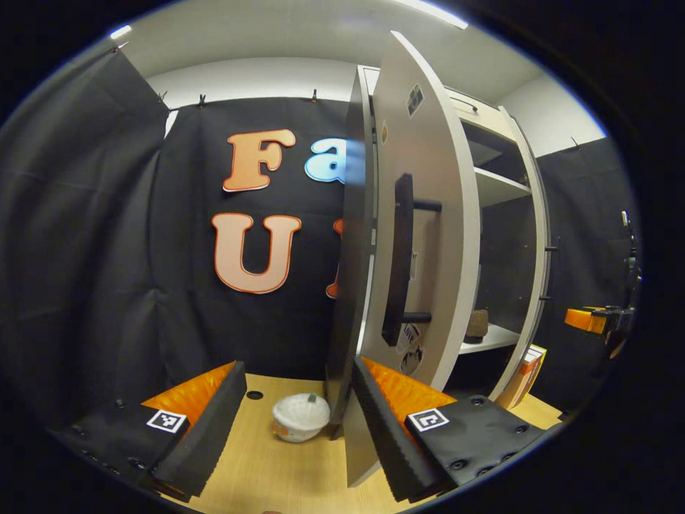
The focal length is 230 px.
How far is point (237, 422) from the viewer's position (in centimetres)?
44.0

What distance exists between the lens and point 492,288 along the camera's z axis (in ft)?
2.165

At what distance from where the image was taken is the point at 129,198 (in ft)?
1.863

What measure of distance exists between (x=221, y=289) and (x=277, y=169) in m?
0.577

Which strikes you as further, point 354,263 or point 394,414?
point 354,263

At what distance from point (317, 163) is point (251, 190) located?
11.38 inches

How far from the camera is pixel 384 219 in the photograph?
0.389 m

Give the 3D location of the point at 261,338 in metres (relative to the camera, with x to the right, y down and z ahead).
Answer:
(-0.304, 0.365, 0.795)

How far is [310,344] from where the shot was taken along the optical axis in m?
0.825

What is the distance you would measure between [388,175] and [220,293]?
2.440ft

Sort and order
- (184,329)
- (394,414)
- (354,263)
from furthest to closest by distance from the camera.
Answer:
1. (184,329)
2. (354,263)
3. (394,414)

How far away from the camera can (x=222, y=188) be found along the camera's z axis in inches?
30.47

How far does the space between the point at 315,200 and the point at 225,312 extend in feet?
1.963

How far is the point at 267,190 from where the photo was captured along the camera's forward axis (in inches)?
31.61

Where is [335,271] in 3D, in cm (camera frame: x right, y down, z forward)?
(-2.4, 6.1, 83.9)

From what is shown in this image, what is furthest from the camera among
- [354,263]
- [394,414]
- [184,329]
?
[184,329]

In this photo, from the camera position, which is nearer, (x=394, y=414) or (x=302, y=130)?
(x=394, y=414)

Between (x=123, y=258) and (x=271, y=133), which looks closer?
(x=123, y=258)

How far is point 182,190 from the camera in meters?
0.742

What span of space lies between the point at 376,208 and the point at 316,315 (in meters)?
0.571

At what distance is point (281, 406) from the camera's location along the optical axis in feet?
1.307

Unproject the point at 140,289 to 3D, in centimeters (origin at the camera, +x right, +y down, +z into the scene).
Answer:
(-77.7, 14.7, 62.6)

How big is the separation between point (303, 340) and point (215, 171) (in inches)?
33.90
